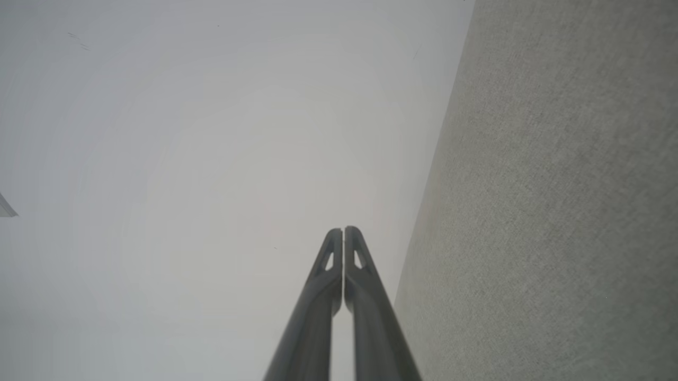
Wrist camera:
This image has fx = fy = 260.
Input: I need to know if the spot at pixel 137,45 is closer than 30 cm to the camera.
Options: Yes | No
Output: No
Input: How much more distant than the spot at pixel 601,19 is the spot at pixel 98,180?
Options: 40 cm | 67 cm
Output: 40 cm
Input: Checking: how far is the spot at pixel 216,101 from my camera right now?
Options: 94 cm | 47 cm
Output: 47 cm
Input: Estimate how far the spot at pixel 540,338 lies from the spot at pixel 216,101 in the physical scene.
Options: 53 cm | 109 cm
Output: 53 cm
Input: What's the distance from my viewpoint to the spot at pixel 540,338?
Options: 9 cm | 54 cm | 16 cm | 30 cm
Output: 16 cm
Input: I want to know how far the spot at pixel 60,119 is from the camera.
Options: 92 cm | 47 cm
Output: 47 cm
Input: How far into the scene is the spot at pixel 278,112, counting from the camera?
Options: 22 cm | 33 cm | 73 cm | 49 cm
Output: 49 cm
